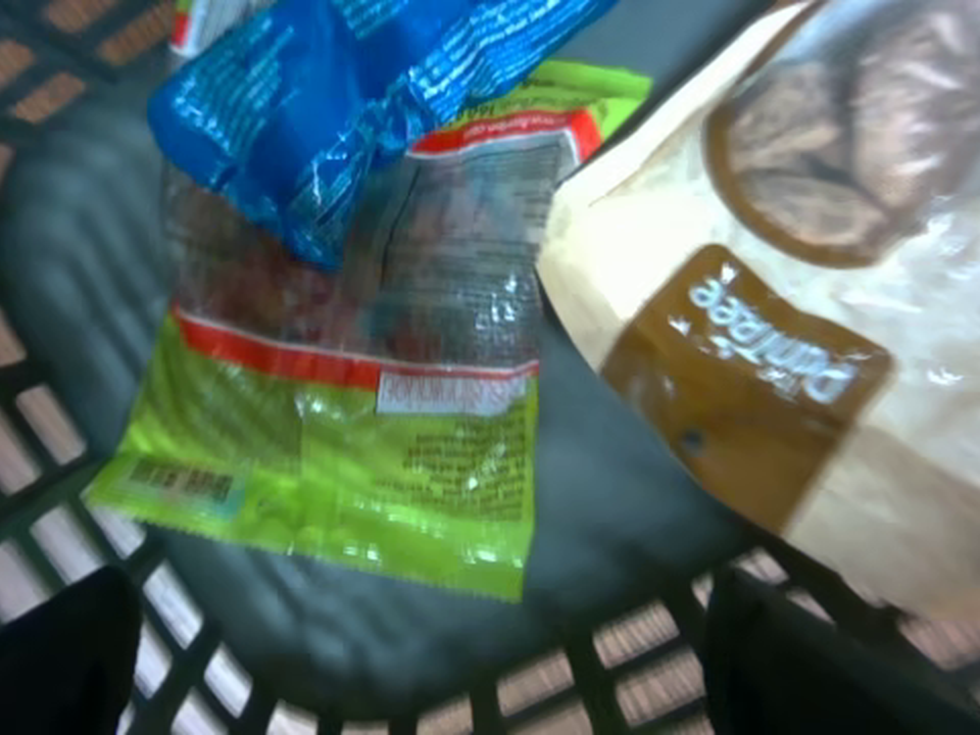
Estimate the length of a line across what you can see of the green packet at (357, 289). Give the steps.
True span ≈ 9.9 cm
Opposite edges: (187, 246), (536, 334)
Apparent span = √((536 − 187)² + (334 − 246)²) = 360 px
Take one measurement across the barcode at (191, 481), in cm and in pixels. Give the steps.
True span ≈ 3.2 cm
Opposite edges: (132, 469), (230, 490)
Apparent span = √((230 − 132)² + (490 − 469)²) = 100 px
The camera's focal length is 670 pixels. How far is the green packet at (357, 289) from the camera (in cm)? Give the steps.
Depth = focal length × true span / apparent span = 670 × 9.9 / 360 = 18.4 cm
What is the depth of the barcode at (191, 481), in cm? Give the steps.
Depth = focal length × true span / apparent span = 670 × 3.2 / 100 = 21.4 cm
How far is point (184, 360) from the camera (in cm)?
19.0
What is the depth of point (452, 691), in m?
0.23
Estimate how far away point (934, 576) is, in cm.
17.0
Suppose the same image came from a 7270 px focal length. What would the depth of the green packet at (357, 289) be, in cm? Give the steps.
Depth = focal length × true span / apparent span = 7270 × 9.9 / 360 = 199.9 cm
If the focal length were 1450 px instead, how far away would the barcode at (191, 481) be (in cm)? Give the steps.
Depth = focal length × true span / apparent span = 1450 × 3.2 / 100 = 46.4 cm
